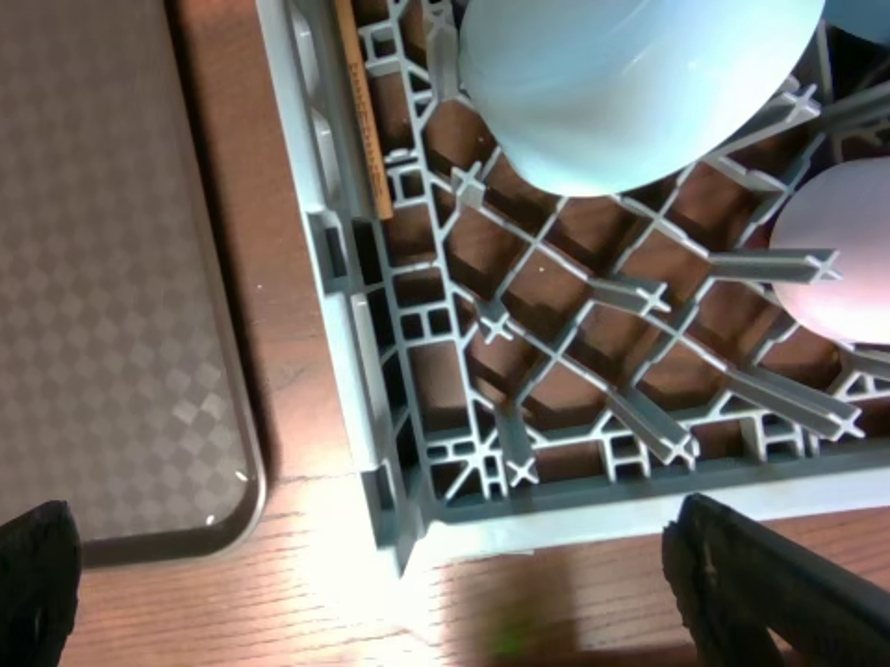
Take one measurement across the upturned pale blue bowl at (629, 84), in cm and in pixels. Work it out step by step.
Actual size ≈ 9.4 cm
Edge pixels: (470, 98), (770, 98)
Apparent size = 770 − 470 = 300 px
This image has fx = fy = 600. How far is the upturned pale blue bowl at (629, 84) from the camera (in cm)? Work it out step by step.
Distance from the camera = focal length × actual size / apparent size = 600 × 9.4 / 300 = 18.8 cm
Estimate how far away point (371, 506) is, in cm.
21.8
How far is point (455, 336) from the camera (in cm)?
29.2
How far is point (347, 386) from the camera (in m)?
0.218
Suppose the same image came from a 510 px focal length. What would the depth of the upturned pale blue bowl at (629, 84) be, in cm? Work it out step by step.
Distance from the camera = focal length × actual size / apparent size = 510 × 9.4 / 300 = 16.0 cm
